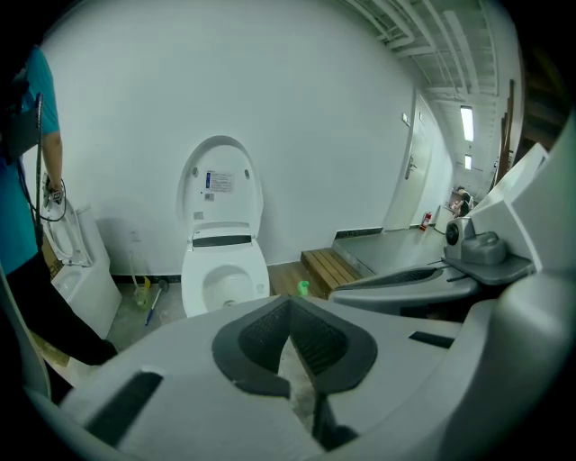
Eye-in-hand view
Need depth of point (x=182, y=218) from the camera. 56.4 cm
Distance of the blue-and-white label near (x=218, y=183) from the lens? 62.2 cm
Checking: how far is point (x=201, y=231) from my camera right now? 62.3 cm
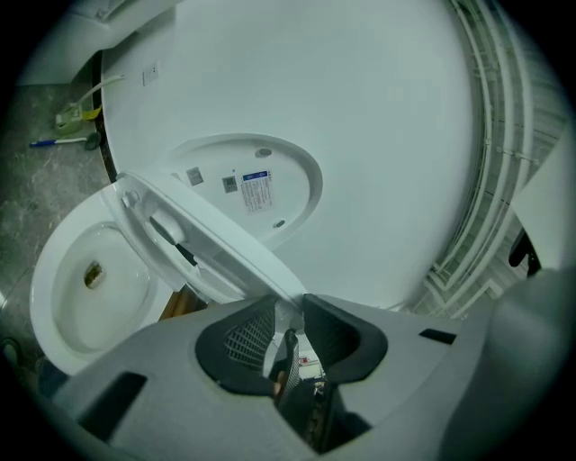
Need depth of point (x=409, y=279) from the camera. 112.5 cm
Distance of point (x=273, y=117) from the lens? 35.5 cm
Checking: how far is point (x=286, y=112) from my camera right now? 35.1 cm
